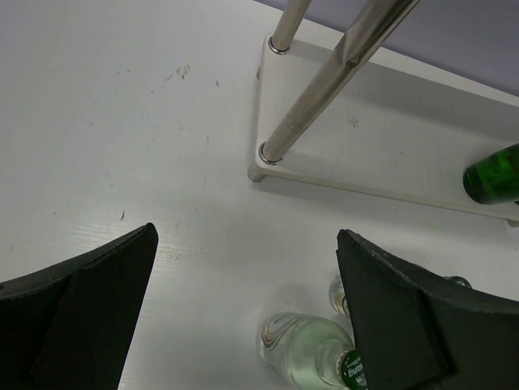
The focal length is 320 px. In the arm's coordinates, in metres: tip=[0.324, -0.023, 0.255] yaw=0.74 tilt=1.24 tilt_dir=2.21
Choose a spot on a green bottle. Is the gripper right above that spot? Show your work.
Green bottle: pixel (491, 180)
Going straight down, the gripper lands at: (192, 278)
Error right in the image ≈ 0.360 m
Error up in the image ≈ 0.127 m
Image right, in the arm's axes = (cos(yaw), sin(yaw)) = (cos(0.74), sin(0.74)) = (0.738, 0.674)
Image up, in the arm's axes = (-sin(yaw), cos(yaw)) = (-0.674, 0.738)
Move = error right · image right + error up · image up = 0.360 · (0.738, 0.674) + 0.127 · (-0.674, 0.738) = (0.180, 0.336) m
New position = tip + move = (0.324, -0.023) + (0.180, 0.336) = (0.504, 0.313) m
Distance to move = √(0.180² + 0.336²) = 0.381 m
Lined up (within 0.02 m)? 0.381 ≥ 0.02, so no
